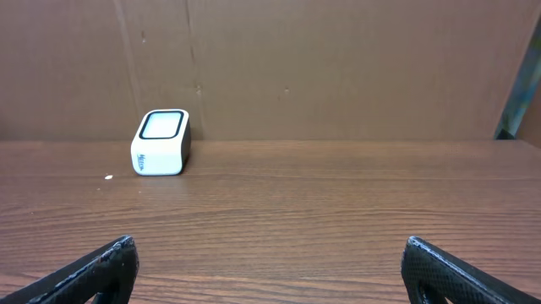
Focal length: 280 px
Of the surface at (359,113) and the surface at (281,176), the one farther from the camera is the surface at (359,113).
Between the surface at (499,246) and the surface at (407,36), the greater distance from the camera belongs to the surface at (407,36).
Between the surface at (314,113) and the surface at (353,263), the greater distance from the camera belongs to the surface at (314,113).
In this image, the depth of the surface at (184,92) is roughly 61 centimetres.
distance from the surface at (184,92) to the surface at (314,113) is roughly 29 centimetres
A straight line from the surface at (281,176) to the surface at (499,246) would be 31 centimetres long.
